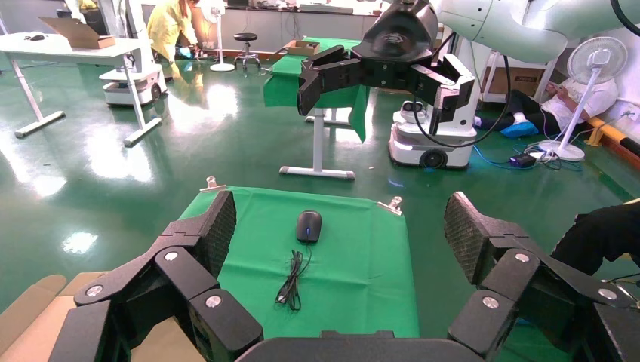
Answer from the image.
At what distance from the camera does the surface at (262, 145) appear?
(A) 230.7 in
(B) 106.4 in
(B) 106.4 in
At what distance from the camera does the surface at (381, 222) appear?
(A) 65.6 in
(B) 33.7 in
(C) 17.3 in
(B) 33.7 in
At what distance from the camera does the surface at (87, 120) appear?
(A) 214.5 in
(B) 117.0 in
(B) 117.0 in
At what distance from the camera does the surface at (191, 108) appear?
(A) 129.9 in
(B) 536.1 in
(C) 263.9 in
(A) 129.9 in
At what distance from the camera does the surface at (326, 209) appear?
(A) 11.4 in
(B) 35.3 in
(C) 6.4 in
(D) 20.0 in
(B) 35.3 in
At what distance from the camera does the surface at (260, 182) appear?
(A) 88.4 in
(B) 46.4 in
(A) 88.4 in
